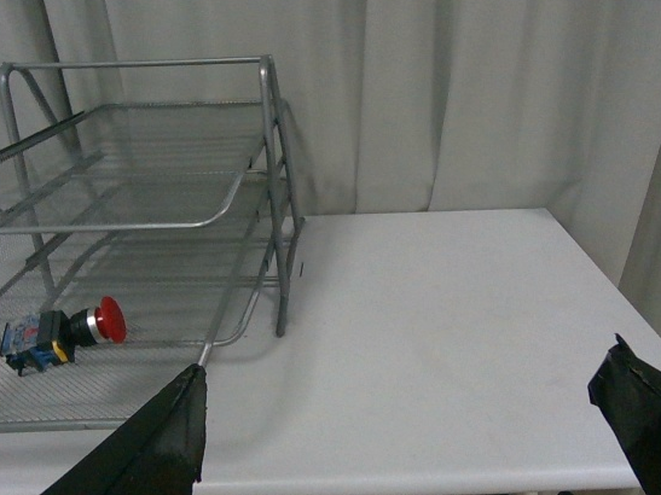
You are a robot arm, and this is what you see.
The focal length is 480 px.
the depth at point (x=441, y=130)? Roughly is fine. Tell me briefly.
=> That's 67 centimeters.
Which is nearer in depth, point (x=393, y=315) or point (x=549, y=123)? Tell me briefly.
=> That's point (x=393, y=315).
For point (x=653, y=250) and point (x=109, y=284), which is farther from the camera? Tell me briefly.
=> That's point (x=653, y=250).
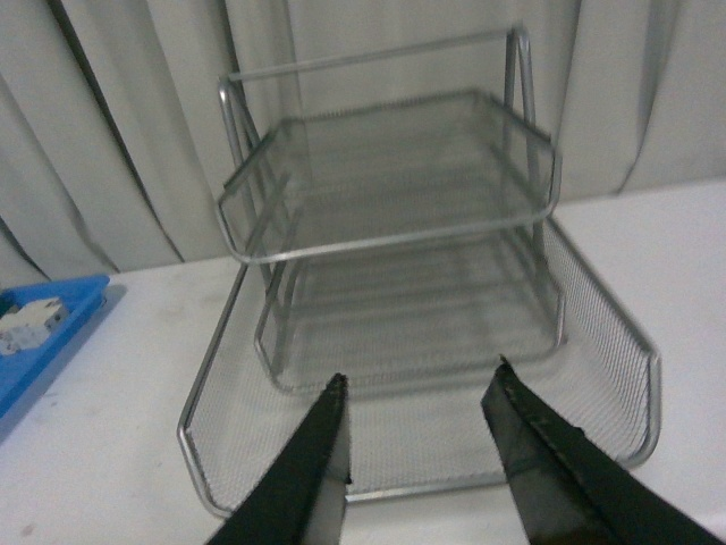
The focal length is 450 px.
the depth at point (x=319, y=439)? Roughly is fine. Tell me briefly.
=> That's 8 centimeters.
Which is nearer in depth, point (x=241, y=352) or point (x=86, y=211)? Tell me briefly.
=> That's point (x=241, y=352).
For point (x=124, y=360) and point (x=695, y=326), which is farther from the camera? Tell me briefly.
=> That's point (x=124, y=360).
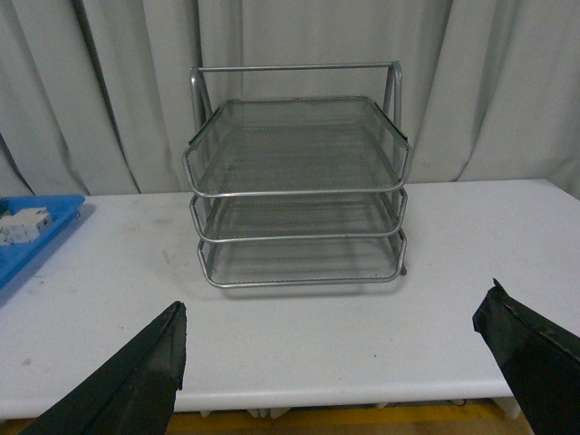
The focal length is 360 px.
the depth at point (x=208, y=178)? Roughly is fine. Tell me briefly.
=> That's 46 centimeters.
Which is nearer in depth, point (x=207, y=37) or point (x=236, y=125)? Tell me briefly.
=> That's point (x=207, y=37).
For point (x=490, y=324) and point (x=101, y=63), which is farther from the camera? Tell me briefly.
=> That's point (x=101, y=63).
